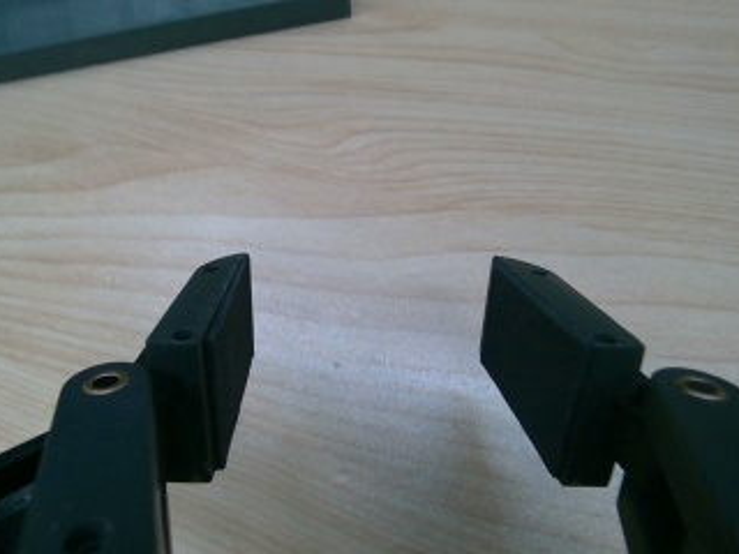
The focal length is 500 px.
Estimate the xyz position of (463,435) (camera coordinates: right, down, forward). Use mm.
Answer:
(22, 38, 122)

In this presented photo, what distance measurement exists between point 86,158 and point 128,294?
6.6 centimetres

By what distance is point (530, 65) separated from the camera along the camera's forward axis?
0.194m

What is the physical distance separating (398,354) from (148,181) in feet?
0.344

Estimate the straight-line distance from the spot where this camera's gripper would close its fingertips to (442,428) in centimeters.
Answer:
3.6

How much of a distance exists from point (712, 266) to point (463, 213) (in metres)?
0.069

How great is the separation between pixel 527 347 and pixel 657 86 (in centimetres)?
14.7

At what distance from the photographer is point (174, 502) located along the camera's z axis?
0.372 ft

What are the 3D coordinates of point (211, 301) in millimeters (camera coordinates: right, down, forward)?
(-26, 4, 81)

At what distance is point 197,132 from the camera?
0.180 m

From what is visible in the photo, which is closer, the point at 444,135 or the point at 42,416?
the point at 42,416

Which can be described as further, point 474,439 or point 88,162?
point 88,162

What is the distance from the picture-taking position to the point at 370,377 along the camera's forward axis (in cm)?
13.0

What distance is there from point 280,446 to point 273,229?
6.6cm

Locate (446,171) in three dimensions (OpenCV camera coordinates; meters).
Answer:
(0.025, -0.034, 0.166)

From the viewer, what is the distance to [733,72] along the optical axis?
7.43 inches

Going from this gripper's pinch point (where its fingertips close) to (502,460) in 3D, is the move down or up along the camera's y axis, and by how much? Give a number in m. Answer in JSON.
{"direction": "down", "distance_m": 0.036}

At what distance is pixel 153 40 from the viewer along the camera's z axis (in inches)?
7.98

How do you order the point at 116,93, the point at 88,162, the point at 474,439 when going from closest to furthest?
the point at 474,439, the point at 88,162, the point at 116,93

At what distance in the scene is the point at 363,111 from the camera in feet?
0.599

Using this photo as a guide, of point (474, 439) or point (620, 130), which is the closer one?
point (474, 439)

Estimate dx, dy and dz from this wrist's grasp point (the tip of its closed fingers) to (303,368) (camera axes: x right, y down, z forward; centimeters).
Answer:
(-1.7, 1.7, 1.8)

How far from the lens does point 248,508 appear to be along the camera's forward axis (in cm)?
11.3

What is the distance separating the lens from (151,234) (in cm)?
15.5

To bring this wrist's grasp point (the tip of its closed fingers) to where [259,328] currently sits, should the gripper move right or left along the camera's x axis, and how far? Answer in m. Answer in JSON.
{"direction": "left", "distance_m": 0.030}

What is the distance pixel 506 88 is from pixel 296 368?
5.06 inches

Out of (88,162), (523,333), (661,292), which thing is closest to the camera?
(523,333)
